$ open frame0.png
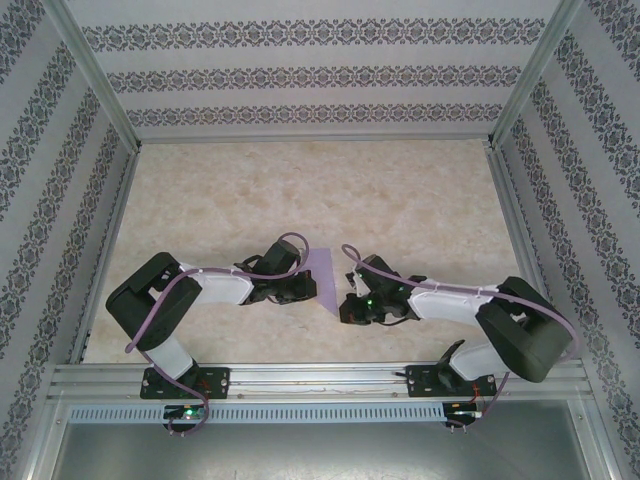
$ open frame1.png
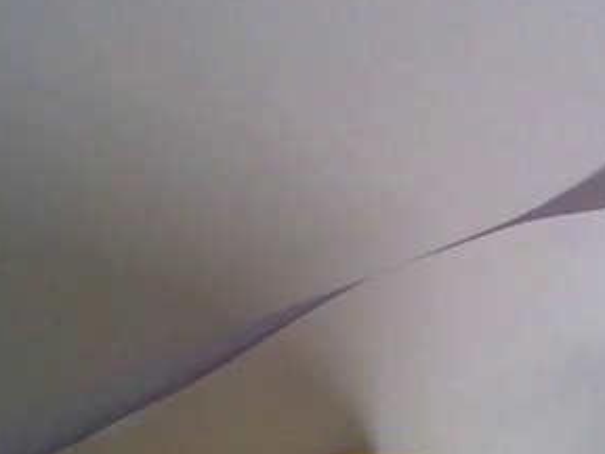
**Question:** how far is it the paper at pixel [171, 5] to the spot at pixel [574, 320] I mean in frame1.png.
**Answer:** 0.070 m

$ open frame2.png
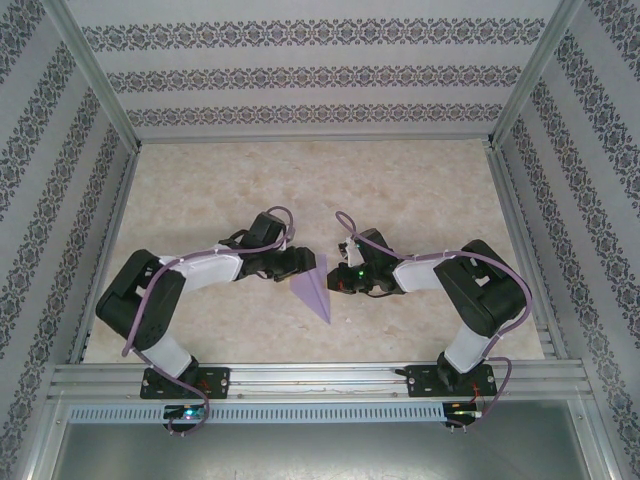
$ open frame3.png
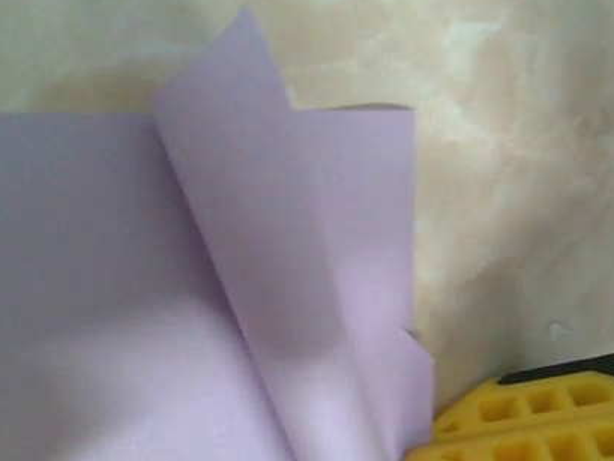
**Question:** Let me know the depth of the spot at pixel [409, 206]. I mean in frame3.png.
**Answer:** 0.144 m

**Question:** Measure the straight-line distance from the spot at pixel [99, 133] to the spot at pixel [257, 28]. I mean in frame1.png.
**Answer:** 0.017 m

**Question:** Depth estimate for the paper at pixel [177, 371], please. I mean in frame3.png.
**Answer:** 0.113 m

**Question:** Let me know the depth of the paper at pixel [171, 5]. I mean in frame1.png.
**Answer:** 0.071 m

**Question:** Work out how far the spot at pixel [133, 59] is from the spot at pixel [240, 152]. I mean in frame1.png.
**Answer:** 0.013 m

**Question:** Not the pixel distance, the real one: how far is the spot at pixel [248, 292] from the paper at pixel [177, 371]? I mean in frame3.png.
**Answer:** 0.021 m

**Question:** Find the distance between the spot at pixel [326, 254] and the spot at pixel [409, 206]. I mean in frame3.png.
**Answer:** 0.030 m

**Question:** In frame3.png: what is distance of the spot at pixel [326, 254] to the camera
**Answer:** 0.125 m

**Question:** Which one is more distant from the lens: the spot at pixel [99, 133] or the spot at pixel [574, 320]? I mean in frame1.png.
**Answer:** The spot at pixel [574, 320]

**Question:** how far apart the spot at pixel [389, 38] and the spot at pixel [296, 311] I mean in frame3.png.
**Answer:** 0.064 m

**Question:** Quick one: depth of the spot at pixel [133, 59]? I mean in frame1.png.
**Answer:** 0.070 m

